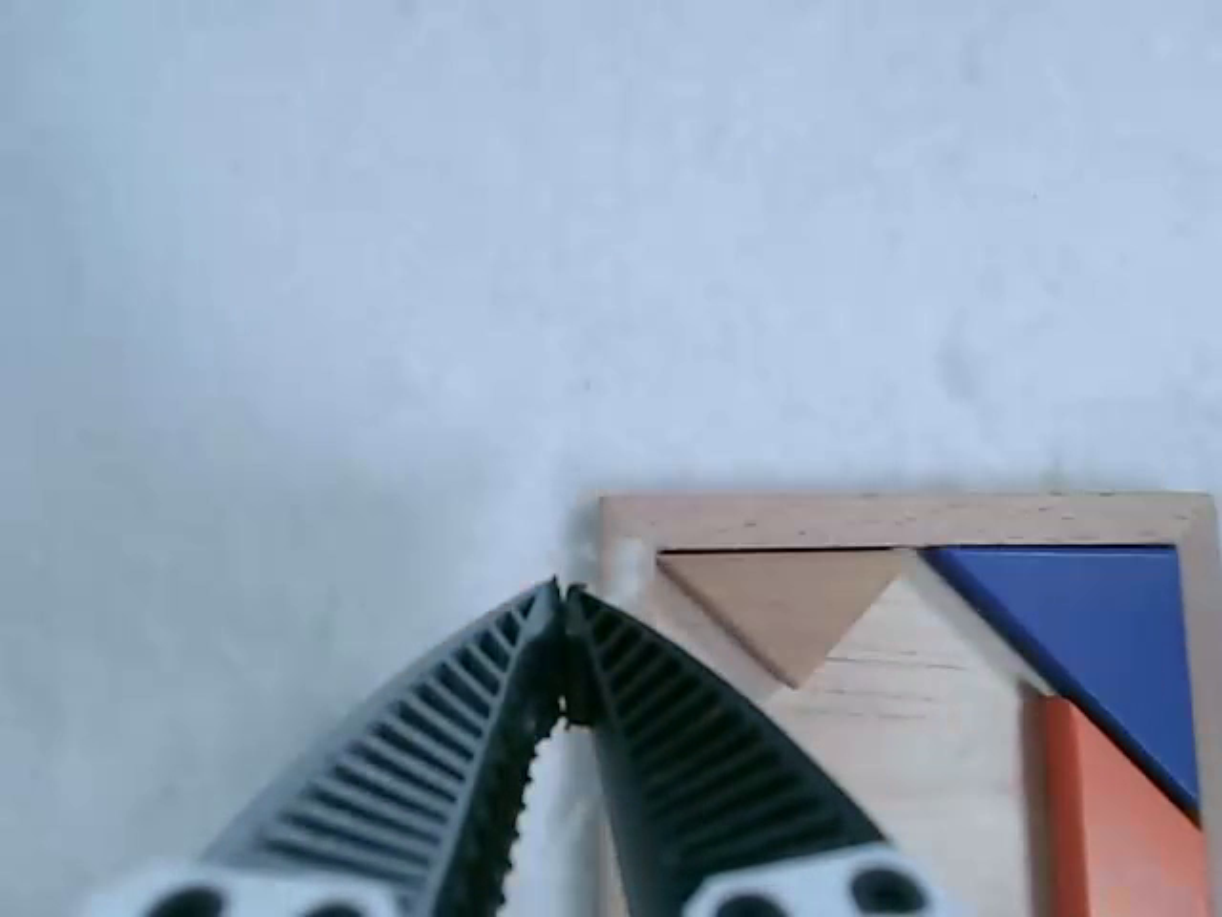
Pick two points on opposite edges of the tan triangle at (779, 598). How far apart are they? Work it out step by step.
True size ≈ 2.4 cm
Edge pixels: (779, 551), (779, 681)
Size in the image = 681 - 551 = 130 px
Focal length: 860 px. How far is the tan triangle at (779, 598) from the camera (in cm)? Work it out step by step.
Distance from the camera = focal length · true size / size in the image = 860 · 2.4 / 130 = 15.9 cm
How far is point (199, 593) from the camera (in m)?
0.156
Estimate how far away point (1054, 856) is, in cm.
16.0
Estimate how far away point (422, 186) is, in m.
0.171
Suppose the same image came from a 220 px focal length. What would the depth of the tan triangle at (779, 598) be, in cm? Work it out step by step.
Distance from the camera = focal length · true size / size in the image = 220 · 2.4 / 130 = 4.1 cm
